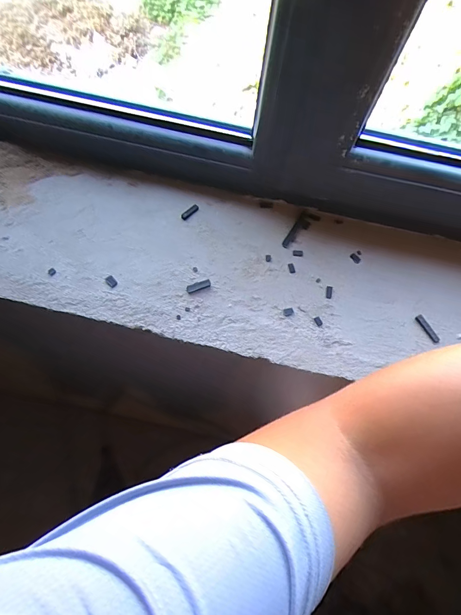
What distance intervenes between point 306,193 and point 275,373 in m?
0.30

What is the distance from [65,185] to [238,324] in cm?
31.0

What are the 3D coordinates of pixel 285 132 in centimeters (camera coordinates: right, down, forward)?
(6.1, -19.3, 38.5)

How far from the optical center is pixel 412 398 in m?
0.20

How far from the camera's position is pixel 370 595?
1.84m

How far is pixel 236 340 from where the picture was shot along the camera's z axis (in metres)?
0.42

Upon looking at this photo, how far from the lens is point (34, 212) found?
0.45m

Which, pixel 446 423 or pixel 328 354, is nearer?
pixel 446 423

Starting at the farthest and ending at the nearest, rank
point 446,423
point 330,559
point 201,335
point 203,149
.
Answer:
1. point 203,149
2. point 201,335
3. point 446,423
4. point 330,559

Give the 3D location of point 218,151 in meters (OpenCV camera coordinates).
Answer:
(-0.015, -0.203, 0.455)

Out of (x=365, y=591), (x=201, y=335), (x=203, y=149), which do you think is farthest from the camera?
(x=365, y=591)

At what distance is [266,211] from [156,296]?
20.0 cm

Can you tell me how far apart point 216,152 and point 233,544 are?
1.419 feet

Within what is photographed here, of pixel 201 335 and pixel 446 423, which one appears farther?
pixel 201 335

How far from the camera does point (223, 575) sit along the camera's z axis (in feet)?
0.45

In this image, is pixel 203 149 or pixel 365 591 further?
pixel 365 591

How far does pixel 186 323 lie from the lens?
1.382 ft

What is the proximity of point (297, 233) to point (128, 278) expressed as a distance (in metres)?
0.23

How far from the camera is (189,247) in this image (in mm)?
458

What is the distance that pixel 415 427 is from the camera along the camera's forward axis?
194 millimetres

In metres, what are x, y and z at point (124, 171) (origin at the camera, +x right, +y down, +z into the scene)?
(-0.151, -0.195, 0.498)

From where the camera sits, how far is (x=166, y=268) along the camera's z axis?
1.464ft

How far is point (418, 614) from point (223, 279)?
2354 millimetres
